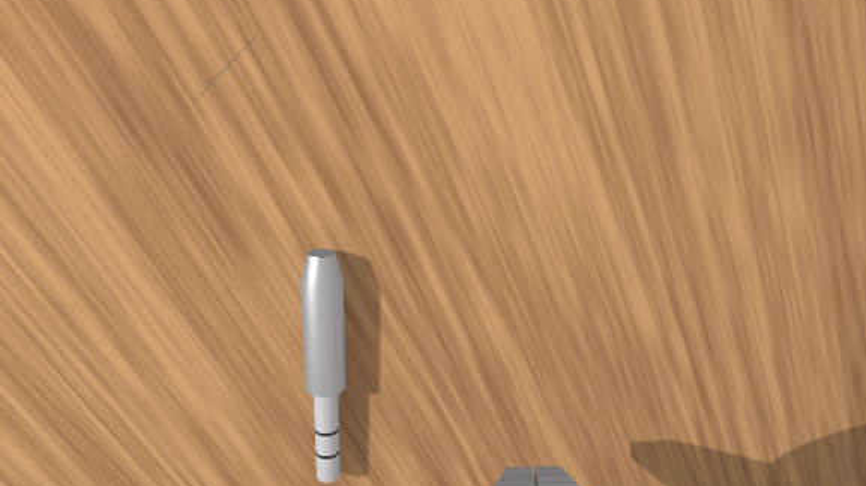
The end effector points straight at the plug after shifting five centimetres left and two centimetres up.
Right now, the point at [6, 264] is thirteen centimetres from the gripper tips.
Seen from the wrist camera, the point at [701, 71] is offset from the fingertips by four centimetres right.
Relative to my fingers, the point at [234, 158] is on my left.
